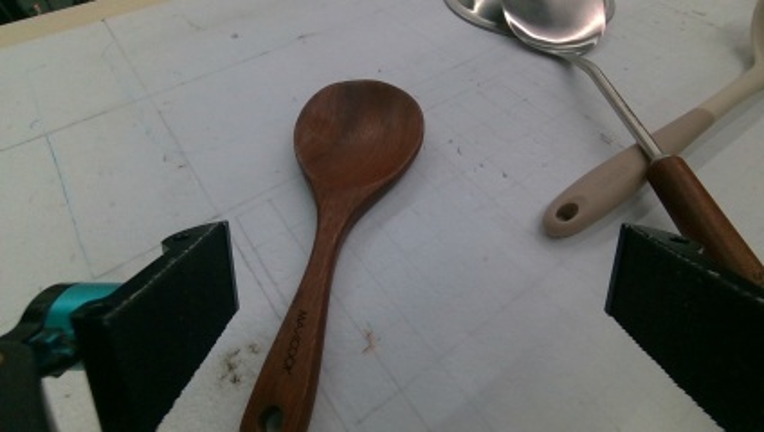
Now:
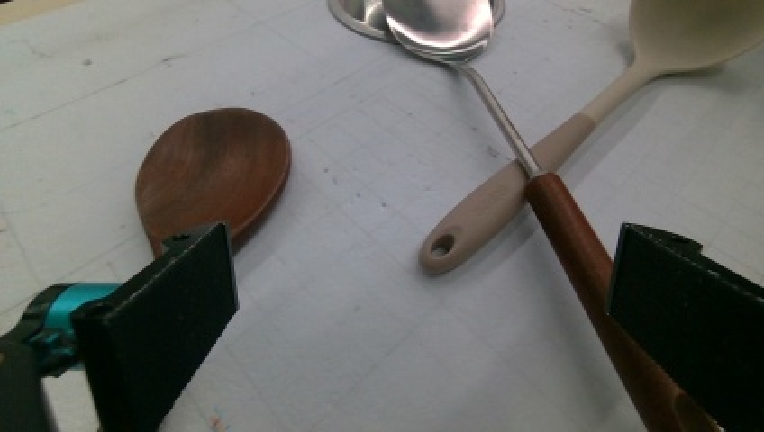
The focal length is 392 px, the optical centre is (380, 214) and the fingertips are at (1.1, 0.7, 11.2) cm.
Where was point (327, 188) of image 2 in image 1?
[452, 156]
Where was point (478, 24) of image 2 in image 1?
[591, 22]
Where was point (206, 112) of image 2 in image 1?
[347, 82]
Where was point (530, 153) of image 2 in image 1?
[652, 139]
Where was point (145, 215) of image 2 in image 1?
[303, 161]
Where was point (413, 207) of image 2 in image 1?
[532, 180]
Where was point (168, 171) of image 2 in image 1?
[317, 129]
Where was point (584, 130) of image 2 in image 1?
[704, 123]
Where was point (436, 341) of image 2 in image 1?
[558, 293]
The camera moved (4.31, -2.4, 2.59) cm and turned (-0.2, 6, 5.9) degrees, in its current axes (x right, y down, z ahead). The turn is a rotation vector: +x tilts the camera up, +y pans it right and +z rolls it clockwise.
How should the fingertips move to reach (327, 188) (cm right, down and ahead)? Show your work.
Match in image 1: (452, 156)
Lens distortion: small
With the camera's turn undone = (452, 156) rotated by (0.2, -6, -5.9) degrees = (404, 150)
Parallax in x = 404 - 327 = 77 px
Pixels from centre = 404 - 380 = 24 px
Depth = (focal length × move right - pixels from centre × move ahead) / parallax = (392 × 4.31 - 24 × 2.59) / 77 = (1689.52 - 62.16) / 77 = 1627.36 / 77 = 21.1 cm
Right of the camera = (x - centre x) × depth / focal length = (327 - 380) × 21.1 / 392 = -2.9 cm
Down from the camera = (y - centre y) × depth / focal length = (188 - 214) × 21.1 / 392 = -1.4 cm
From the fingertips = (right, down, depth) - fingertips = (-2.9, -1.4, 21.1) - (1.1, 0.7, 11.2) = (-4.0, -2.1, 9.9) cm
If I closed now, would that point be between the fingertips? no
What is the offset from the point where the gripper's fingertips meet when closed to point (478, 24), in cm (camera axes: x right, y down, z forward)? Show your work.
Match in image 1: (591, 22)
Lens distortion: small
With the camera's turn undone = (591, 22) rotated by (0.2, -6, -5.9) degrees = (522, 11)
Parallax in x = 522 - 478 = 44 px
Pixels from centre = 522 - 380 = 142 px
Depth = (focal length × move right - pixels from centre × move ahead) / parallax = (392 × 4.31 - 142 × 2.59) / 44 = (1689.52 - 367.78) / 44 = 1321.74 / 44 = 30.0 cm
Right of the camera ≈ 7.6 cm
Down from the camera ≈ -14.7 cm
From the fingertips = (right, down, depth) - fingertips = (7.6, -14.7, 30.0) - (1.1, 0.7, 11.2) = (6.5, -15.4, 18.8) cm
If I closed now, would that point be between the fingertips? no
